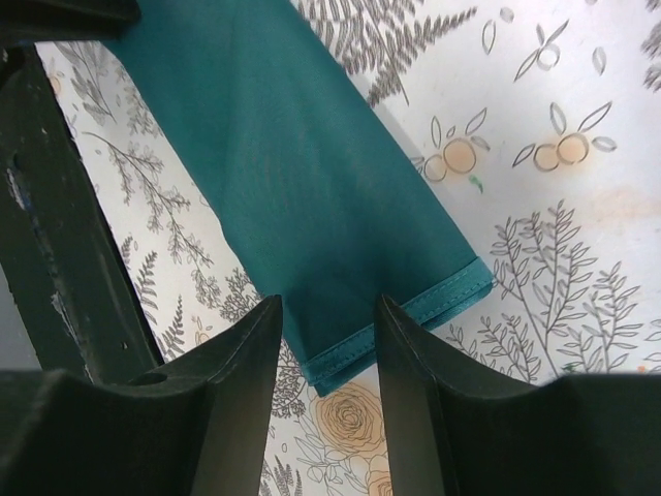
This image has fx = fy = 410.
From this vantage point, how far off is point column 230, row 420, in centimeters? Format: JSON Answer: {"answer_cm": 7.4}
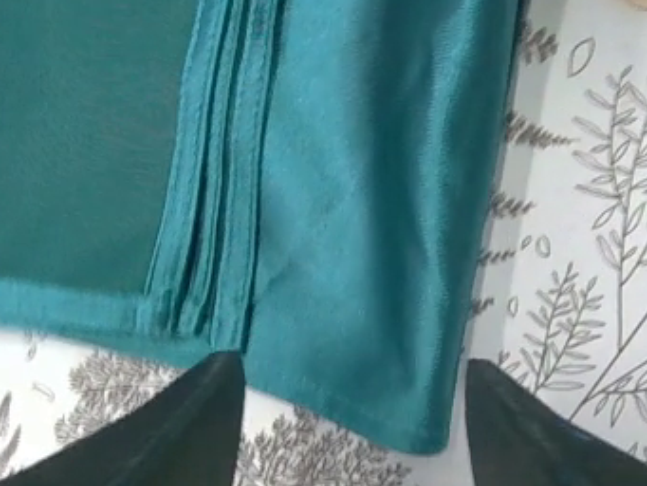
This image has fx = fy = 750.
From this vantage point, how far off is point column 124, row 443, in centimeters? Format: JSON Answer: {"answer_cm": 9.7}
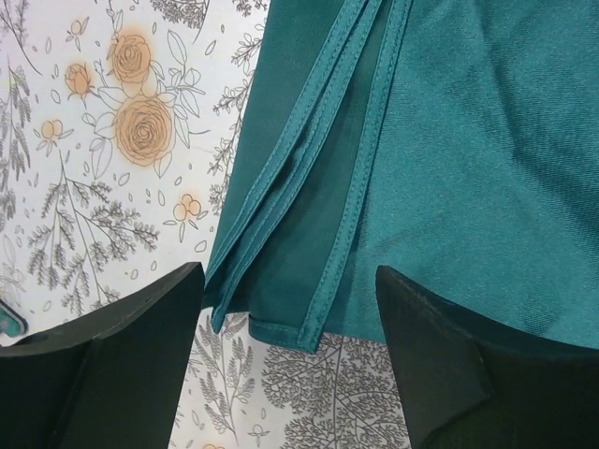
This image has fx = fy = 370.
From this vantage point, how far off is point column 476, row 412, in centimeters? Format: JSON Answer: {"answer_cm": 6.9}
